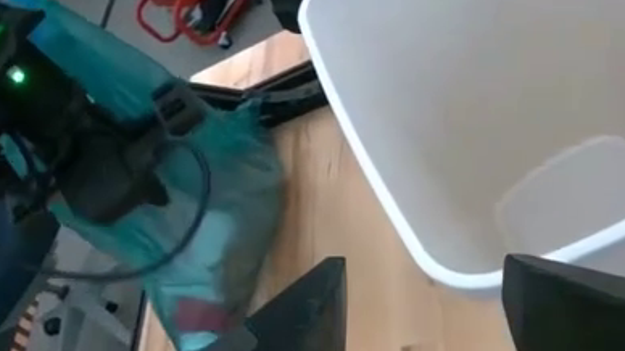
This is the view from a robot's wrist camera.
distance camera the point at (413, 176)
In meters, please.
roughly 0.271m
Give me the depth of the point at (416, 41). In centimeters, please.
roughly 32.6cm
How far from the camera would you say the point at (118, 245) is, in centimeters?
roughly 51.1cm
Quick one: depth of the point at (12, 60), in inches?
roughly 14.4in
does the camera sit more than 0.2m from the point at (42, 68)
yes
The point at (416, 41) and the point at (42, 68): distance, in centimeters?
roughly 25.8cm
